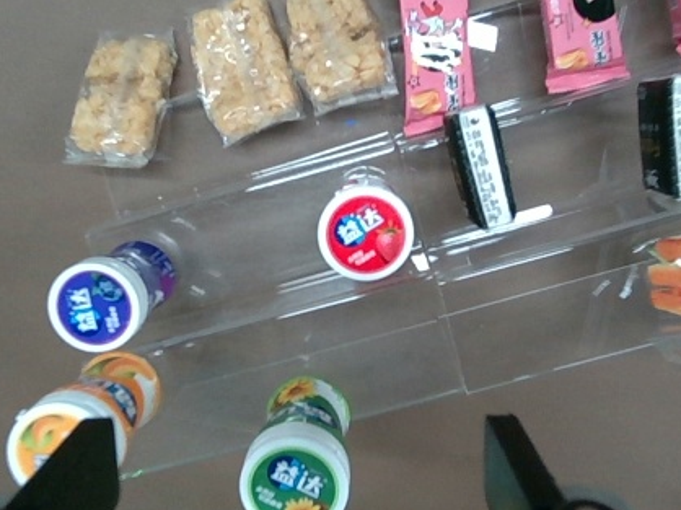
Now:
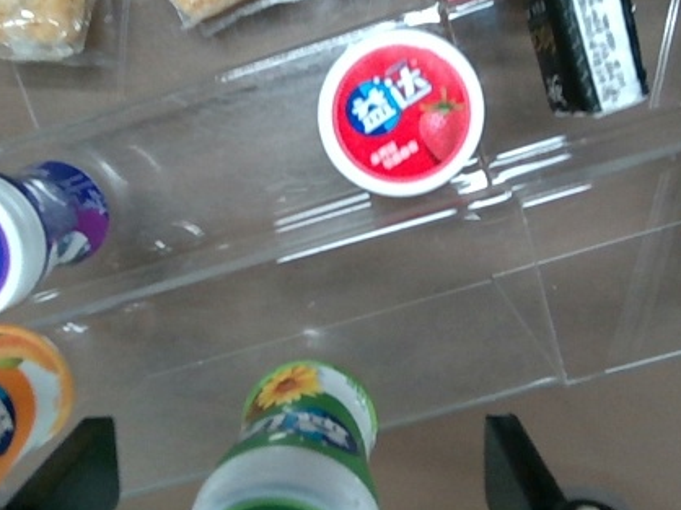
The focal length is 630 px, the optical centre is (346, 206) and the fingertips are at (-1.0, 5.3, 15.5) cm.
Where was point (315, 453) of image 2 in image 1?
[314, 426]
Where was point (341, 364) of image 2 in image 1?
[328, 378]
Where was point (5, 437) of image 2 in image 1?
[134, 417]
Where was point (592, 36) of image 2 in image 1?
[482, 184]
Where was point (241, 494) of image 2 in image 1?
[275, 445]
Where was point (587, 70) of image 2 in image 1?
[479, 204]
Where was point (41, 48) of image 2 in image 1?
[126, 158]
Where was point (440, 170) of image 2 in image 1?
[388, 267]
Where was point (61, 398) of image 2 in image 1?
[155, 396]
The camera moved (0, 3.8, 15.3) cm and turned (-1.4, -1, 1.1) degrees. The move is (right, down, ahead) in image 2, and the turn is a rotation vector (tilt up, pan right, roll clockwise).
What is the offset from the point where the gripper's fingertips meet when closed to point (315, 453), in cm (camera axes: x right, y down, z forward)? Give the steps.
Match in image 1: (314, 426)
Lens distortion: small
With the camera's turn undone = (314, 426) rotated by (1.4, 1, -1.1) degrees = (329, 409)
Parallax in y = 409 - 453 = -44 px
Pixels from centre = 409 - 206 = 203 px
Depth = (focal length * move down - pixels from centre * move ahead) / parallax = (630 * 3.8 - 203 * 15.3) / (-44) = (2394 - 3105.9) / (-44) = -711.9 / (-44) = 16.2 cm
Right of the camera = (x - centre x) * depth / focal length = (315 - 346) * 16.2 / 630 = -0.8 cm
Down from the camera = (y - centre y) * depth / focal length = (453 - 206) * 16.2 / 630 = 6.4 cm
Offset = (right, down, depth) - fingertips = (-0.8, 6.4, 16.2) - (-1.0, 5.3, 15.5) = (0.2, 1.1, 0.7) cm
Between the fingers? maybe
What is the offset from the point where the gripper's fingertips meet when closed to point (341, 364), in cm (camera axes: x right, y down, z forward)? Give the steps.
Match in image 1: (328, 378)
Lens distortion: small
With the camera's turn undone = (328, 378) rotated by (1.4, 1, -1.1) degrees = (342, 362)
Parallax in y = 362 - 364 = -2 px, too small to triangulate
Depth ~ 25.0 cm
Right of the camera = (x - centre x) * depth / focal length = (341 - 346) * 25.0 / 630 = -0.2 cm
Down from the camera = (y - centre y) * depth / focal length = (364 - 206) * 25.0 / 630 = 6.3 cm
Offset = (right, down, depth) - fingertips = (-0.2, 6.3, 25.0) - (-1.0, 5.3, 15.5) = (0.8, 1.0, 9.5) cm
Between the fingers? no
